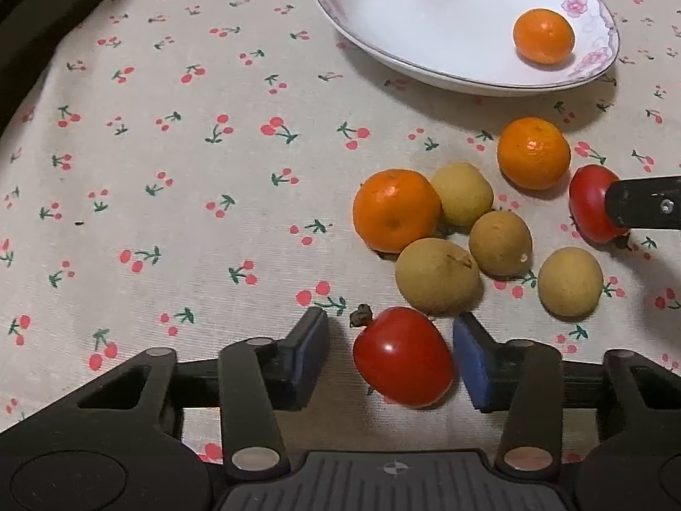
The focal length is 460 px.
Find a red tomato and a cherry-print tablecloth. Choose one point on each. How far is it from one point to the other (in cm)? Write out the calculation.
Red tomato: pixel (403, 356), depth ≈ 14.4 cm
Cherry-print tablecloth: pixel (162, 144), depth ≈ 20.6 cm
Gap across the image ≈ 14.2 cm
Depth gap = 20.6 - 14.4 = 6.2 cm
Total distance = sqrt(gap across the image^2 + depth gap^2) = sqrt(14.2^2 + 6.2^2) = 15.5 cm
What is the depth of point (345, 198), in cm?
20.2
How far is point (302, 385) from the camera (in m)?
0.106
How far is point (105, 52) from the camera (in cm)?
23.7
